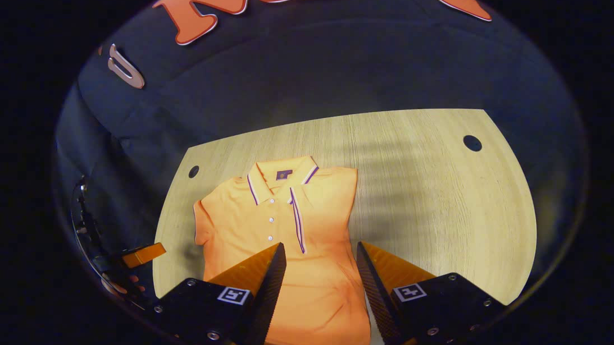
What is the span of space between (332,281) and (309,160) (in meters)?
0.288

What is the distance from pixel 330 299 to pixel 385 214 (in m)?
0.197

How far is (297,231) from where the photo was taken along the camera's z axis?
32.3cm

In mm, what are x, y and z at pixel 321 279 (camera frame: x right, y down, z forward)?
(22, 208, 257)

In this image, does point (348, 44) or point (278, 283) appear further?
point (348, 44)

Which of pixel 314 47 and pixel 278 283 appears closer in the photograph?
pixel 278 283

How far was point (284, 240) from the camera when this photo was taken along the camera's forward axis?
32.0 centimetres

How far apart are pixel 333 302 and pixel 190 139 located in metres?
0.753

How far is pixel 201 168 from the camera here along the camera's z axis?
543 millimetres

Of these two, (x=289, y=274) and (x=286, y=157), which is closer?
(x=289, y=274)

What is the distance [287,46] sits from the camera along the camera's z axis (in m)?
0.268

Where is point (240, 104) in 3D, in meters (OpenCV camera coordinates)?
(-0.184, -0.211, 0.437)

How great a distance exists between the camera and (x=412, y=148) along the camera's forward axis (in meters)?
0.348

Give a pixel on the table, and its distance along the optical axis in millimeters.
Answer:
(437, 189), 279 millimeters

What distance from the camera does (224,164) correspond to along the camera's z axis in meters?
0.514

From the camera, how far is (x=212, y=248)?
14.00 inches

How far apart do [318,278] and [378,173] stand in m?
0.255

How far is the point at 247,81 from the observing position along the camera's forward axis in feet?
1.172
